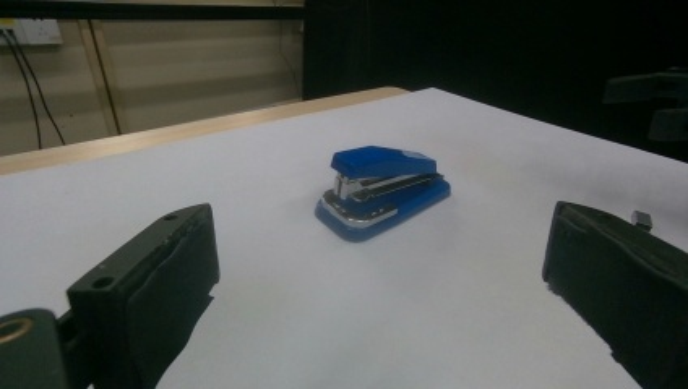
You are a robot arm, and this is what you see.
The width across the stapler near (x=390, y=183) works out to seven centimetres.
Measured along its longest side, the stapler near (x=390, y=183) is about eleven centimetres.
